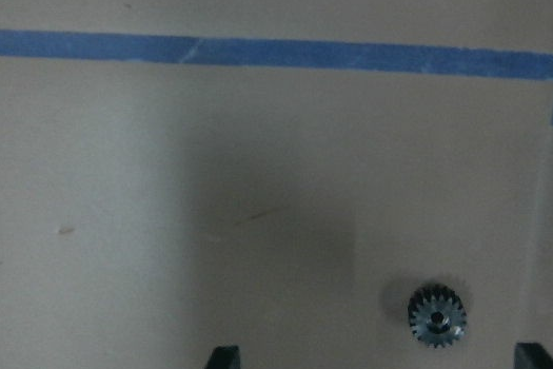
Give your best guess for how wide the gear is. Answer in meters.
0.022
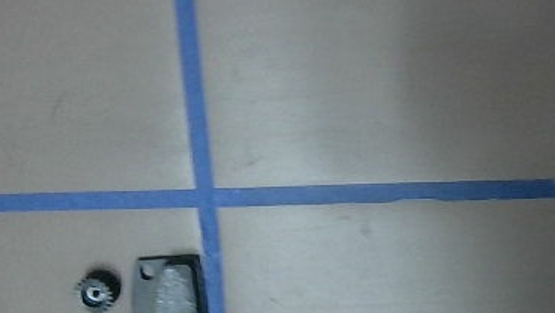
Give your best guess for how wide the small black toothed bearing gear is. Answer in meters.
0.023
